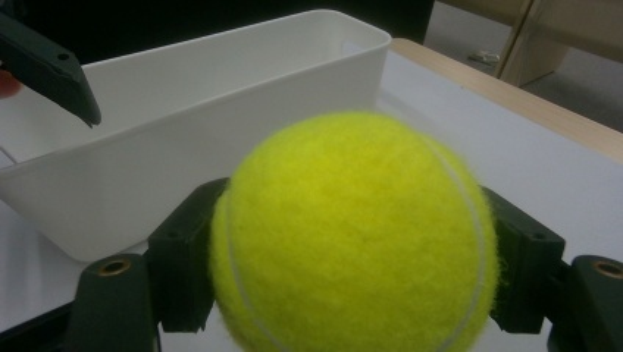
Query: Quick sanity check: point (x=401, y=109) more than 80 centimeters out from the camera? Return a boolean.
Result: False
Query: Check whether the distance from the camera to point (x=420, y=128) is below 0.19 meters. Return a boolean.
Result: False
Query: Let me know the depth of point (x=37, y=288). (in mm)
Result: 206 millimeters
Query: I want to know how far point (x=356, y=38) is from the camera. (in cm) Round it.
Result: 29 centimeters
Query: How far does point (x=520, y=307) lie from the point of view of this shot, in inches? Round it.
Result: 3 inches
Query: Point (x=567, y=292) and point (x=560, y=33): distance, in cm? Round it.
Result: 173 centimeters
